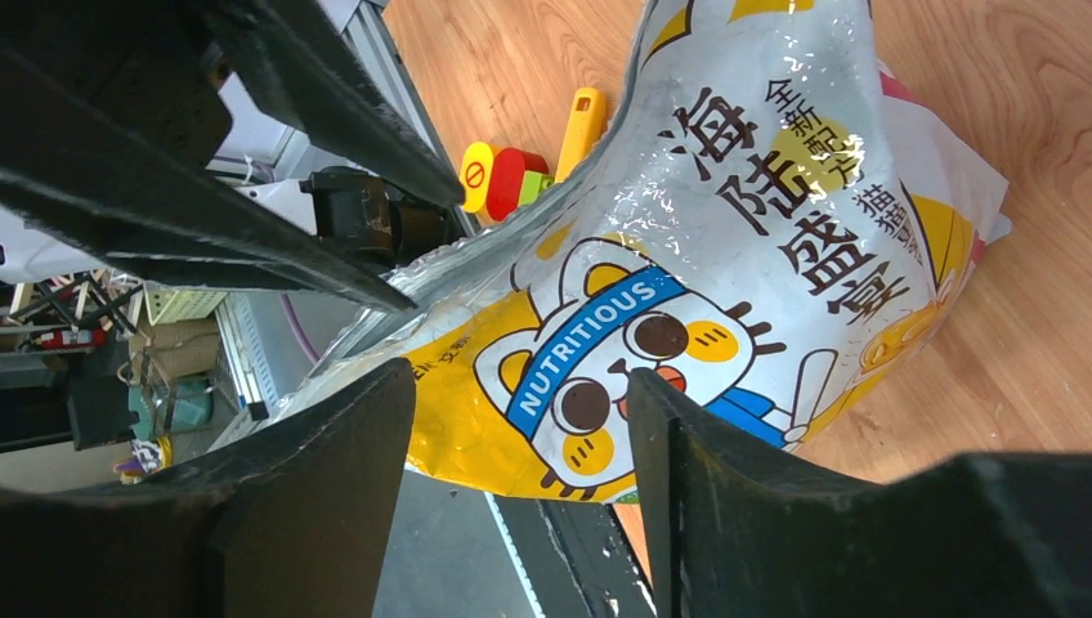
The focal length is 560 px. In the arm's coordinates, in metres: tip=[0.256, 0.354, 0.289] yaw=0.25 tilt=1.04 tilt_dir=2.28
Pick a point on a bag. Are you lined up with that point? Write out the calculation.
Bag: at (744, 258)
Going straight down, the gripper lands at: (675, 349)
Error right in the image ≈ 0.034 m
Error up in the image ≈ 0.034 m
Image right, in the arm's axes = (cos(yaw), sin(yaw)) = (cos(0.25), sin(0.25)) = (0.969, 0.247)
Image up, in the arm's axes = (-sin(yaw), cos(yaw)) = (-0.247, 0.969)
Move = error right * image right + error up * image up = 0.034 * (0.969, 0.247) + 0.034 * (-0.247, 0.969) = (0.025, 0.041) m
Target = tip + move = (0.256, 0.354) + (0.025, 0.041) = (0.281, 0.395) m
Distance to move = sqrt(0.025^2 + 0.041^2) = 0.048 m
Lined up (within 0.02 m)? 0.048 >= 0.02, so no
